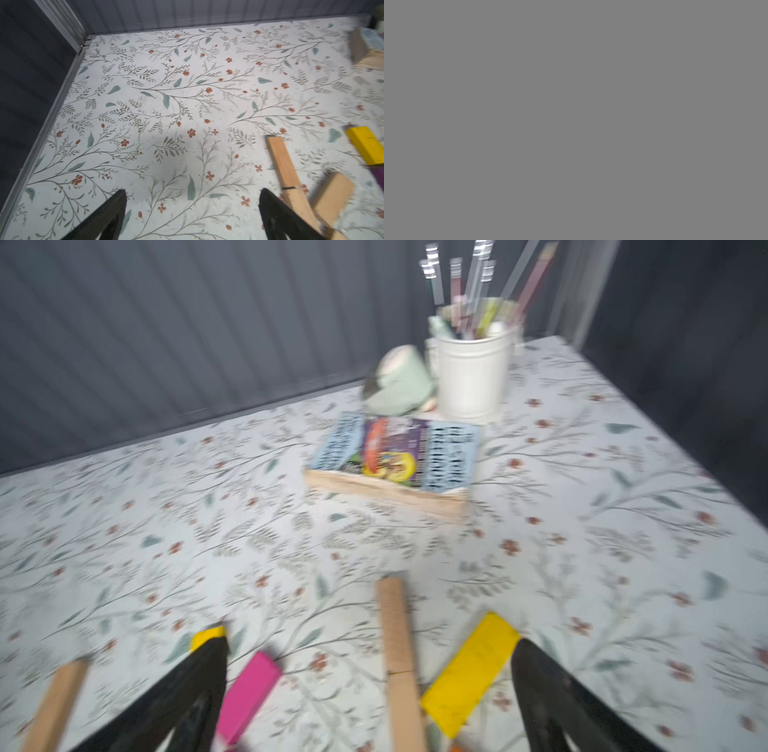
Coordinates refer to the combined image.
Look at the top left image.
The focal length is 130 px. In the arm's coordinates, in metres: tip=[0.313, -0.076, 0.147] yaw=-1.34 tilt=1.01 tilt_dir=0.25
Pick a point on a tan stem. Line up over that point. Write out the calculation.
Tan stem: pixel (281, 162)
Spot straight below the gripper: (194, 201)
Error right in the image ≈ 0.141 m
Error up in the image ≈ 0.049 m
Image right, in the arm's axes = (cos(yaw), sin(yaw)) = (cos(-1.34), sin(-1.34)) = (0.229, -0.973)
Image up, in the arm's axes = (-sin(yaw), cos(yaw)) = (0.973, 0.229)
Move = error right × image right + error up × image up = 0.141 × (0.229, -0.973) + 0.049 × (0.973, 0.229) = (0.080, -0.126) m
Target = tip + move = (0.313, -0.076) + (0.080, -0.126) = (0.393, -0.202) m
Distance to move = √(0.080² + (-0.126)²) = 0.149 m
Lined up before the move (within 0.02 m)? 0.149 ≥ 0.02, so no
